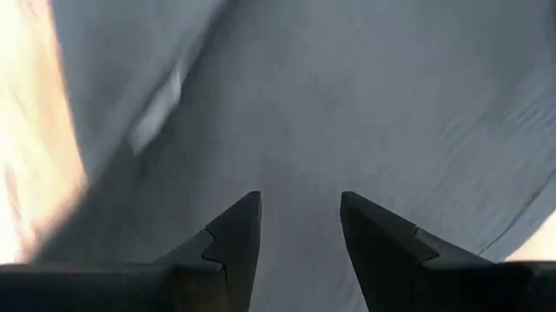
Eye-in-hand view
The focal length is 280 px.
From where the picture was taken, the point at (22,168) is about 14.3cm away.
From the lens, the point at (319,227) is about 14.8cm away.
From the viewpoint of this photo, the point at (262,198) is 14.8cm away.
